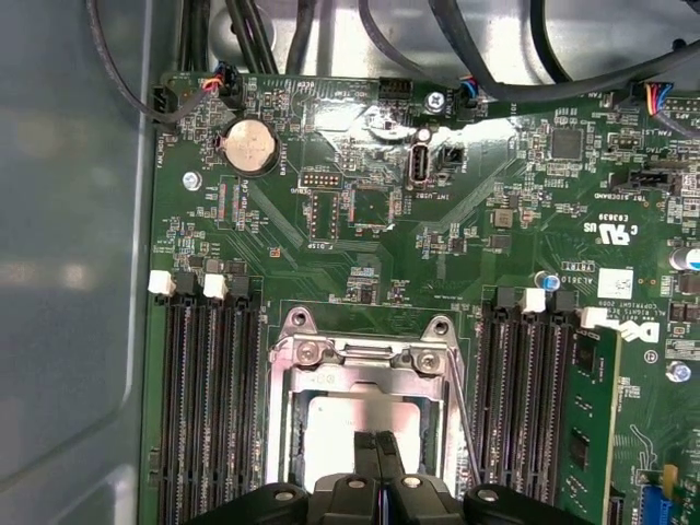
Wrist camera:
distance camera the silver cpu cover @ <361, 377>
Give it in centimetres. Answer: 16.5 centimetres
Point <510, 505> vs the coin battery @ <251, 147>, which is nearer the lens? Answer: point <510, 505>
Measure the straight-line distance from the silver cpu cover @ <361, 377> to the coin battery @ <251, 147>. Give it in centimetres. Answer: 9.8 centimetres
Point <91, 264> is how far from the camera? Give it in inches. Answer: 5.7 inches
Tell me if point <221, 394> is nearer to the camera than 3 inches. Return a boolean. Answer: false
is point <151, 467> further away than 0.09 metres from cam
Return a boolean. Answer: true
